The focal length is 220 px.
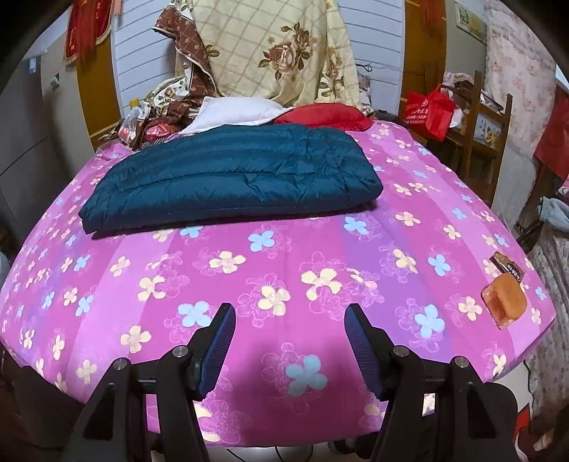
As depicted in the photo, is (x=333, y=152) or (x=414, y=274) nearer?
(x=414, y=274)

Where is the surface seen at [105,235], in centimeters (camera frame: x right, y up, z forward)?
(-33.0, 3.0, 30.0)

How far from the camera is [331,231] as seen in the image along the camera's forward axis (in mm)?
308

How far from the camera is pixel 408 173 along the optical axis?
461 millimetres

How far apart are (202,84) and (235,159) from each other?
90.8 cm

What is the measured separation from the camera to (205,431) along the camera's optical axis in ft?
0.441

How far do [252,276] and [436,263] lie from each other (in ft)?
0.838

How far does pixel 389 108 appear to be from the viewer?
105.9cm

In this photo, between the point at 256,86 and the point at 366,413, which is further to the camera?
the point at 256,86

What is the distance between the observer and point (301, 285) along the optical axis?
0.246m

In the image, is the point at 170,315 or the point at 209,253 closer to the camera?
the point at 170,315

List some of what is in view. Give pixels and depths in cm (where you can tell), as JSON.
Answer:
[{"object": "orange packet", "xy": [505, 295]}, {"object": "wooden chair", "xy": [477, 117]}, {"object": "bed", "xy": [320, 277], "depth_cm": 25.2}]

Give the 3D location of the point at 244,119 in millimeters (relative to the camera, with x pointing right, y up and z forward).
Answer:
(-154, 479, 681)

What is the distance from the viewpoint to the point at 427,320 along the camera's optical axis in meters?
0.203

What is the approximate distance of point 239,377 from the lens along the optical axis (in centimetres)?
17.4

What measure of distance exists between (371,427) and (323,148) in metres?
0.389

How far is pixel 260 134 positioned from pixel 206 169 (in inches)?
5.01

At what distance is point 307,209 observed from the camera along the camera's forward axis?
315 mm
